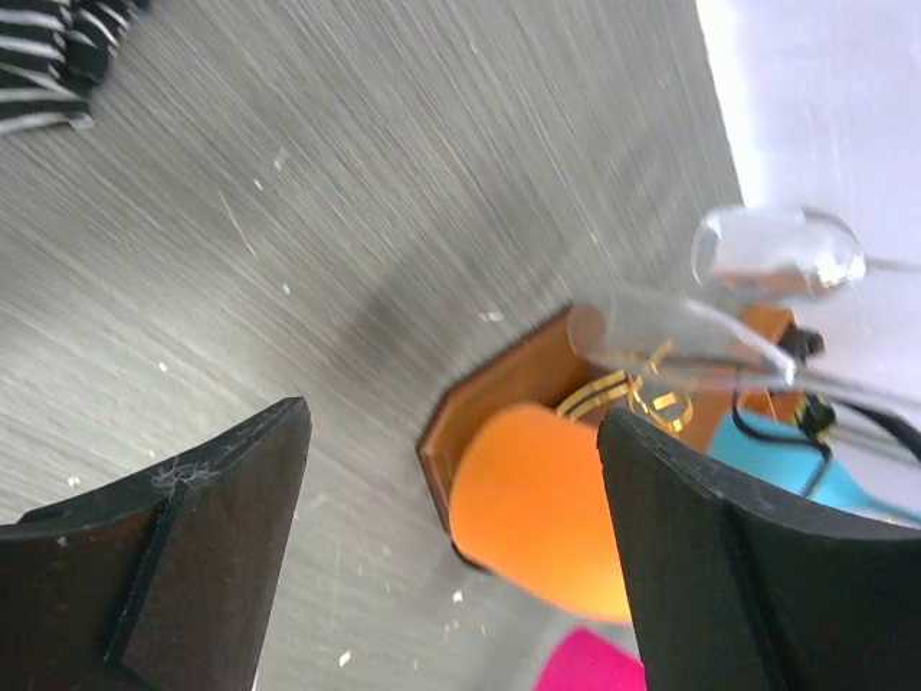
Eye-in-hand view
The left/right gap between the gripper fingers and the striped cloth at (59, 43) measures 14.6 centimetres to the left.
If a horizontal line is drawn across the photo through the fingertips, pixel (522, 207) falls above it.
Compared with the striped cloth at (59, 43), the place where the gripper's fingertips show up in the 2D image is lower.
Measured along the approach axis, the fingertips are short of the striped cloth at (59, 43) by 13.4 centimetres.
